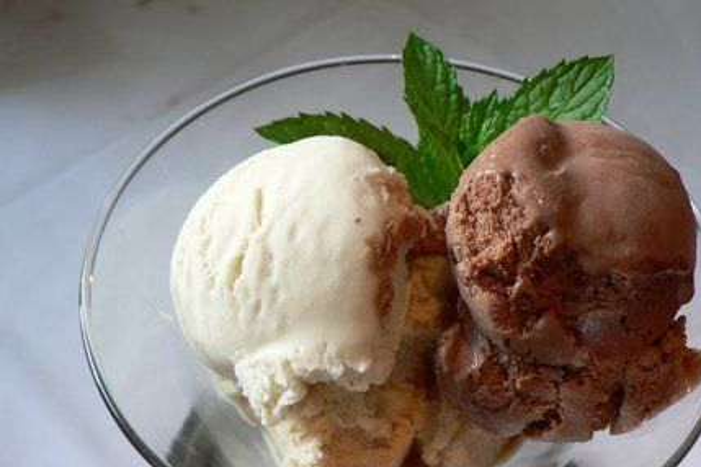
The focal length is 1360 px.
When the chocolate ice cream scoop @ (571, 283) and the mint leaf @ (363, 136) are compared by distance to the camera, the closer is the chocolate ice cream scoop.
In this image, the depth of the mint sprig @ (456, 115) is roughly 28.4 cm.
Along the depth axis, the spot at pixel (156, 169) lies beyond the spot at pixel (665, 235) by 5.1 cm.
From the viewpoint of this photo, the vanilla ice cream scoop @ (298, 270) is 24.7 cm away.
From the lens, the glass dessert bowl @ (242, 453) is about 26.9 cm away.
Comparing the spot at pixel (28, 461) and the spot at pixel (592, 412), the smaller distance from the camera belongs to the spot at pixel (592, 412).
